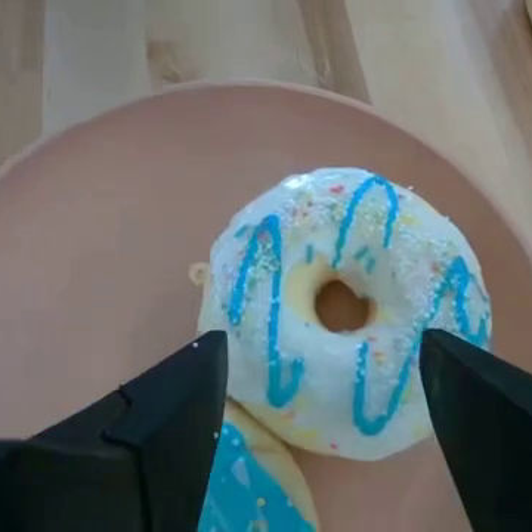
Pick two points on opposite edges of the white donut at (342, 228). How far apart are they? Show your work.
Physical span ≈ 7.3 cm
Edge pixels: (267, 425), (414, 194)
Span in the image = √((414 − 267)² + (425 − 194)²) = 274 px
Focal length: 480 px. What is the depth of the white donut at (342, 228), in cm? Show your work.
Depth = focal length × physical span ÷ span in the image = 480 × 7.3 ÷ 274 = 12.8 cm
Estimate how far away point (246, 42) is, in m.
0.194
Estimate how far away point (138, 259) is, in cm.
15.7
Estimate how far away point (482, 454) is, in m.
0.080
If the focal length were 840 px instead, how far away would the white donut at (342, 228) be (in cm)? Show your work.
Depth = focal length × physical span ÷ span in the image = 840 × 7.3 ÷ 274 = 22.4 cm
